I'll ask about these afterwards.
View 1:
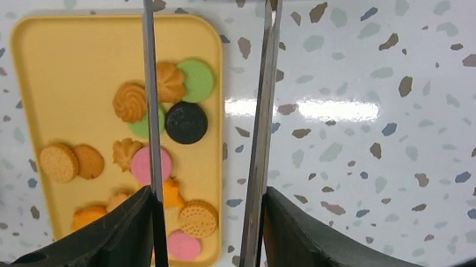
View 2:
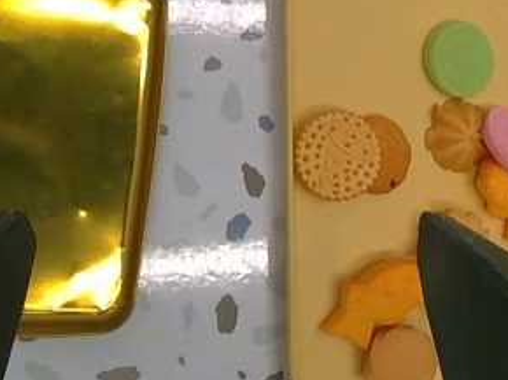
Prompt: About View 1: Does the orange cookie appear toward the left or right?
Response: left

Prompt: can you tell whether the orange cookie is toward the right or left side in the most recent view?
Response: right

